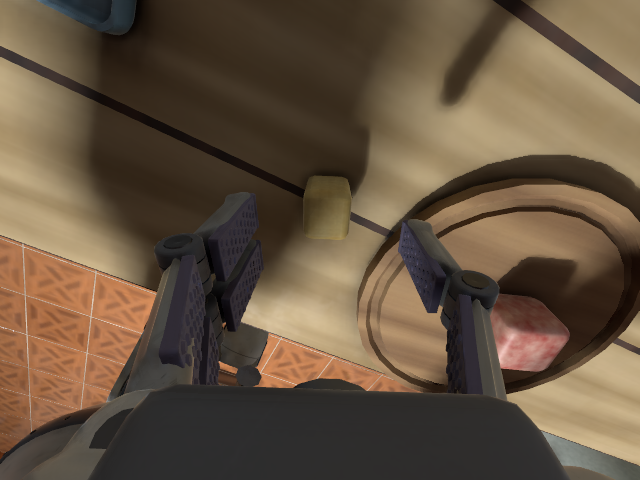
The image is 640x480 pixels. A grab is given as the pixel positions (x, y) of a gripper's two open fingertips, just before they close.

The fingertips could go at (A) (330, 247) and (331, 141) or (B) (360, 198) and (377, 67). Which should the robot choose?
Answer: A

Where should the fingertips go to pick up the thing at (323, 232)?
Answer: [[290, 198], [363, 200]]

